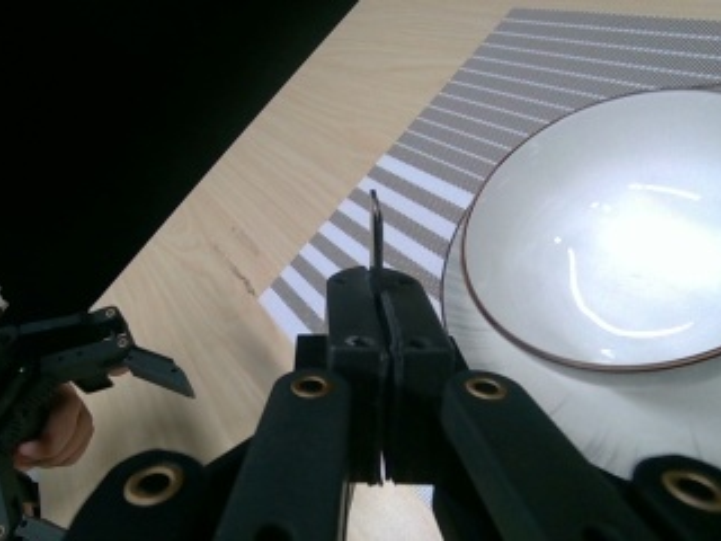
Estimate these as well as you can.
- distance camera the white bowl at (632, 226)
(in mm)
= 219
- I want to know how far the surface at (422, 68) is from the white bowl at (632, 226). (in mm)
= 247
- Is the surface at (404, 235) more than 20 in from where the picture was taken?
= No
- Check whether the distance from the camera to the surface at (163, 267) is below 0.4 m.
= No
